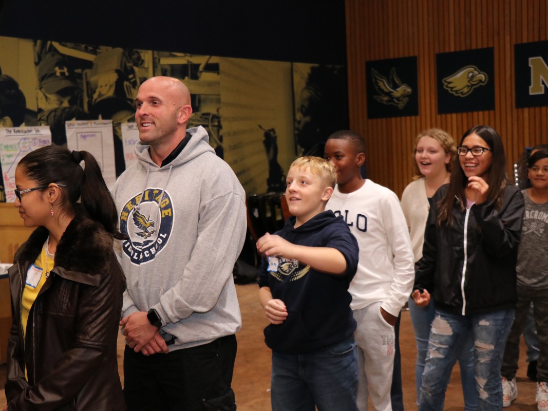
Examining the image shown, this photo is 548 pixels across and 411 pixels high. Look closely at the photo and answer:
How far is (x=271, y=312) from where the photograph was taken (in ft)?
8.04

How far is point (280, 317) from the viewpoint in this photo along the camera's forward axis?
2436 mm

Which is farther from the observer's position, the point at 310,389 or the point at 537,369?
the point at 537,369

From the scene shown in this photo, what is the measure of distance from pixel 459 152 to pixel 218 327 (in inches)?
54.3

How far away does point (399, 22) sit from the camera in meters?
10.9

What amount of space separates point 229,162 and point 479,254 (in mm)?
6759

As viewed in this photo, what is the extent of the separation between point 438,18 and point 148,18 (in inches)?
185

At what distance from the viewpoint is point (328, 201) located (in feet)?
11.3

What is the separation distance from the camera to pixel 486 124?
33.2 feet

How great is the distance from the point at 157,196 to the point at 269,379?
2.56m

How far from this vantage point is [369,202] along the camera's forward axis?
3.20m

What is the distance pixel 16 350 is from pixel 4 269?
3.13 m

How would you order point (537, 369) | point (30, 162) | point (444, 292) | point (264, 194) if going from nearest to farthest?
point (30, 162) → point (444, 292) → point (537, 369) → point (264, 194)

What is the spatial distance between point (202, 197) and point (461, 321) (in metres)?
1.32

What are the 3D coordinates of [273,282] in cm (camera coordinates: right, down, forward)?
(0, 30, 255)

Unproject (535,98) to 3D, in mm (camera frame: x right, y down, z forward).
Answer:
(3816, -1553, 9635)

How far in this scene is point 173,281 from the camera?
7.85ft

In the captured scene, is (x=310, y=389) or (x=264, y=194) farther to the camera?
(x=264, y=194)

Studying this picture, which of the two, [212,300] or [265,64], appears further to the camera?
[265,64]

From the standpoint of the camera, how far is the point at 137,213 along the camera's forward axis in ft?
8.11

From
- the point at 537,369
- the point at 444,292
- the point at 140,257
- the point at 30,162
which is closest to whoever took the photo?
the point at 30,162

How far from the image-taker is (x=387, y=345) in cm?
311

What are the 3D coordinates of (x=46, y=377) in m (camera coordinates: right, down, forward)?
(-0.64, 0.48, 1.86)
